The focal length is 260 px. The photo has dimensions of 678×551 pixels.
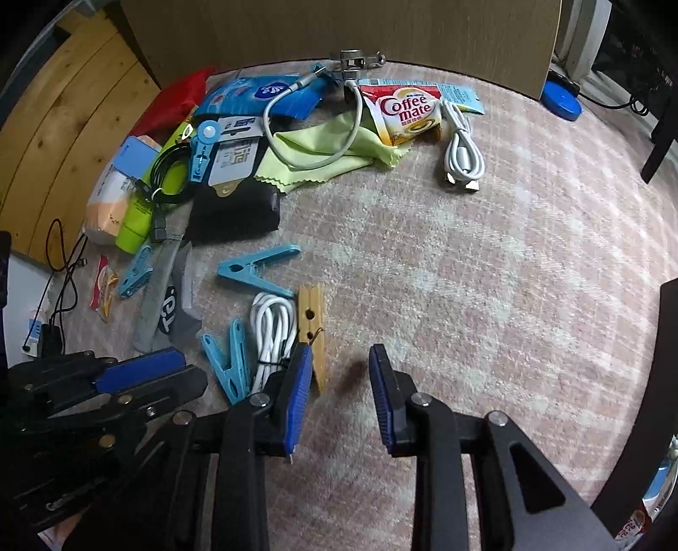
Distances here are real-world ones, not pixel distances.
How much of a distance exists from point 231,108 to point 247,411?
8.65 inches

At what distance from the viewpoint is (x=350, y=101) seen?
168 millimetres

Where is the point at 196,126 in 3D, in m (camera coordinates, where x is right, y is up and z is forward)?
(-0.134, 0.146, 0.185)

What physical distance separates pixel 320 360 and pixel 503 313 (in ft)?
0.339

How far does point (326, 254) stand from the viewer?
0.151 meters

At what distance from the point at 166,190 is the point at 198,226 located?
0.062 meters

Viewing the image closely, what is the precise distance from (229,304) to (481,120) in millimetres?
227

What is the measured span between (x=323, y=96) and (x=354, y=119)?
0.044 metres

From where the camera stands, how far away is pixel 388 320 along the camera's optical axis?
0.136m

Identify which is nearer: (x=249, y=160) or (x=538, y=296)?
(x=538, y=296)

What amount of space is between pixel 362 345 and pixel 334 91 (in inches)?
8.04

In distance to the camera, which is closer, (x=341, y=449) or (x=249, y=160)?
(x=341, y=449)

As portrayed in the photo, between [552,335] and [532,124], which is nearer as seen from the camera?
[552,335]

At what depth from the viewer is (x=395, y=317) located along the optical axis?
0.443 feet

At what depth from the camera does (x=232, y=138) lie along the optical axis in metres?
0.165

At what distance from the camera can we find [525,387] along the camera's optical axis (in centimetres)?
11.0

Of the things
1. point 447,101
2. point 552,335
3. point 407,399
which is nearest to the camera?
point 407,399

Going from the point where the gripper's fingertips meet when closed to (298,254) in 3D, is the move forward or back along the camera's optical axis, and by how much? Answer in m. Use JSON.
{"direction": "forward", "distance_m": 0.025}

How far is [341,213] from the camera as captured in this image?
0.507 feet

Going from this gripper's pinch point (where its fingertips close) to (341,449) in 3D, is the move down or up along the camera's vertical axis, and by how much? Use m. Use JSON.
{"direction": "down", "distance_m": 0.057}

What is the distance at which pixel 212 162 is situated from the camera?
17.2 cm

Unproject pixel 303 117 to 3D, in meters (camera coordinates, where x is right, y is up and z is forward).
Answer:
(-0.027, 0.119, 0.161)

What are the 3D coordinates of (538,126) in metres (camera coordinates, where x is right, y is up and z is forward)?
(0.164, 0.129, 0.138)

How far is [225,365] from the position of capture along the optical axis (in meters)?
0.147

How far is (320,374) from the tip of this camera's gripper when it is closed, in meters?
0.018

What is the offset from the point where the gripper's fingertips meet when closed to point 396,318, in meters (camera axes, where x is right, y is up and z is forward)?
(0.029, 0.018, 0.006)

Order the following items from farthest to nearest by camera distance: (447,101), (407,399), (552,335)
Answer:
(447,101) → (552,335) → (407,399)
